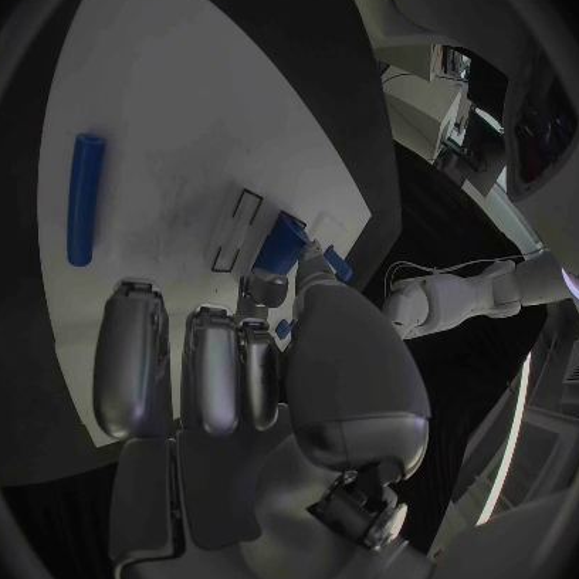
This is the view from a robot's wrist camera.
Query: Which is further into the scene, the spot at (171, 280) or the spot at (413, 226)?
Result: The spot at (413, 226).
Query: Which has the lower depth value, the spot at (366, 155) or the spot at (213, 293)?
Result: The spot at (213, 293).
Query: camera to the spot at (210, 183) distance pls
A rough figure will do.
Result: 11 centimetres.
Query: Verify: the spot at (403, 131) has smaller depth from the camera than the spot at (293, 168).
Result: No.
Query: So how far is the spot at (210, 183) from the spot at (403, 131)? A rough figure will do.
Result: 174 centimetres.
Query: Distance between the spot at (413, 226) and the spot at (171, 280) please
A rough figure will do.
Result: 146 centimetres.
